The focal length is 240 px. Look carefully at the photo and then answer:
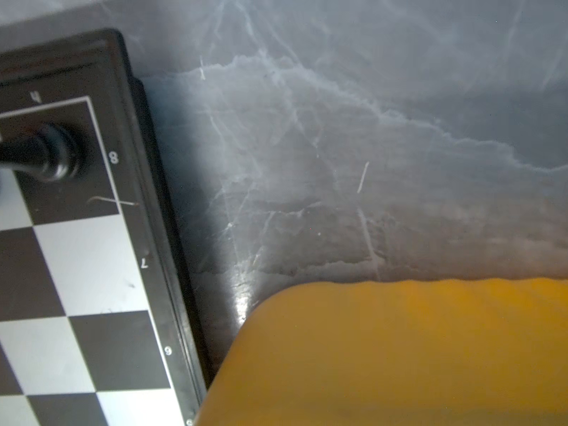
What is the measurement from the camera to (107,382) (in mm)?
104

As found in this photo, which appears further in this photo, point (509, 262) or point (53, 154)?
point (509, 262)

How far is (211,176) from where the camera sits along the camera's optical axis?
9.7 cm

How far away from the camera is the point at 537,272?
0.095 m

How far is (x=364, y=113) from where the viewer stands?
8.6 centimetres

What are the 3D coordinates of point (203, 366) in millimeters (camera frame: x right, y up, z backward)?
(-32, -58, -99)

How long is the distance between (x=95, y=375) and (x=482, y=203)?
17.0 centimetres

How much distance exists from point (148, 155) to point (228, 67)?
0.041 meters

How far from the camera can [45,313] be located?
3.82 inches

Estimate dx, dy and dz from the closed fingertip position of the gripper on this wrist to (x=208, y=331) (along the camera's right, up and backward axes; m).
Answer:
(-0.035, -0.005, -0.020)

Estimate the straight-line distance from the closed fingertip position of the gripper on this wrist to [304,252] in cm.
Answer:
3.4

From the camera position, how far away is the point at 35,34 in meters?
0.089

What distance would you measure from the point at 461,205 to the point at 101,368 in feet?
0.518

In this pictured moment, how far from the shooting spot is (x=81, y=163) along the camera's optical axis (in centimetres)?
7.9

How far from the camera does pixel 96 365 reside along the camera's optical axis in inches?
4.00

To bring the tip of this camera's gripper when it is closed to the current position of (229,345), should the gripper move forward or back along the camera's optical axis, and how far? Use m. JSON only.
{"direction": "forward", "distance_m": 0.020}

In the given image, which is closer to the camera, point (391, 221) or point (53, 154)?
point (53, 154)

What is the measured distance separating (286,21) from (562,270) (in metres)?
0.137

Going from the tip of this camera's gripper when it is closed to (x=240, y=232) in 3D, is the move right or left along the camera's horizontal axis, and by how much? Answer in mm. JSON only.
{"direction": "left", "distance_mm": 18}

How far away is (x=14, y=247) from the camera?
0.091 meters

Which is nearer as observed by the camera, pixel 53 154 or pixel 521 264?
pixel 53 154

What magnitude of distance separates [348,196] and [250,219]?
0.134 ft

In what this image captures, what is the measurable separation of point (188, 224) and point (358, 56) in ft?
0.293

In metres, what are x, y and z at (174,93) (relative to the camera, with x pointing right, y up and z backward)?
(-0.042, 0.043, -0.090)

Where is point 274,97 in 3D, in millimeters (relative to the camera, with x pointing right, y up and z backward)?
(-3, 40, -88)
